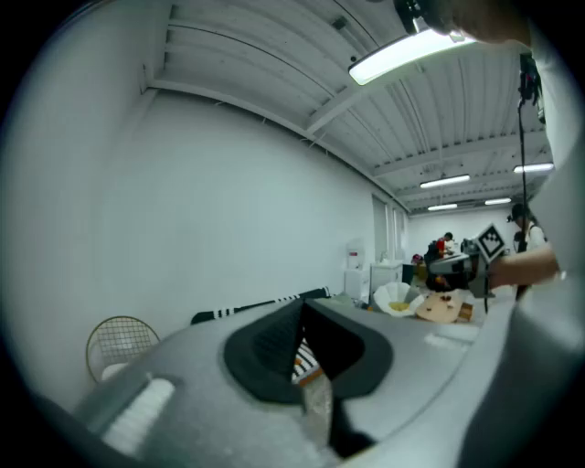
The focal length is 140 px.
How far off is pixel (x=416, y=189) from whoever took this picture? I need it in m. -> Around 3.76 m.
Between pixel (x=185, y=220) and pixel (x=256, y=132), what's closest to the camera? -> It looks like pixel (x=185, y=220) is nearer.
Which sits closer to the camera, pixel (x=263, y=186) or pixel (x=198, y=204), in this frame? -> Looks like pixel (x=198, y=204).
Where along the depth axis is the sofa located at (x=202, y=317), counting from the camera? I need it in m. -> Depth: 1.09 m.
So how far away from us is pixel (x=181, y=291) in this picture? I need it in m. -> 1.05 m.
